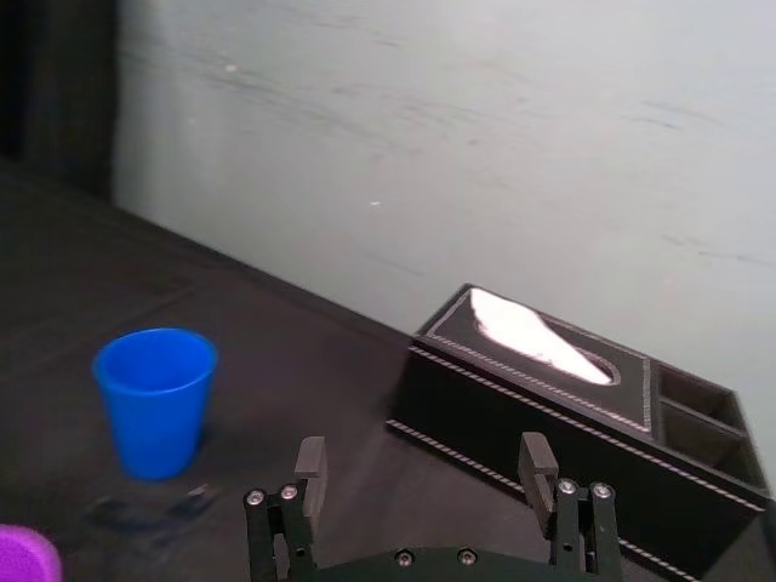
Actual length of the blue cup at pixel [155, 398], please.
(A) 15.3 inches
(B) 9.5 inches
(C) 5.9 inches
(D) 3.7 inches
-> D
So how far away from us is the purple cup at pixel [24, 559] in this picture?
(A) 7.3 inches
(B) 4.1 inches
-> A
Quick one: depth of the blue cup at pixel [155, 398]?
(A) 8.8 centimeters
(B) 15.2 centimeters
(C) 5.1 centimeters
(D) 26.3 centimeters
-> D
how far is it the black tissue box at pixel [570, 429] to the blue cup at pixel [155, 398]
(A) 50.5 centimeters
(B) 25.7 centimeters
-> B
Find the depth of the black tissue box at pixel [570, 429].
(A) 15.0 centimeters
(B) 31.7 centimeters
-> B
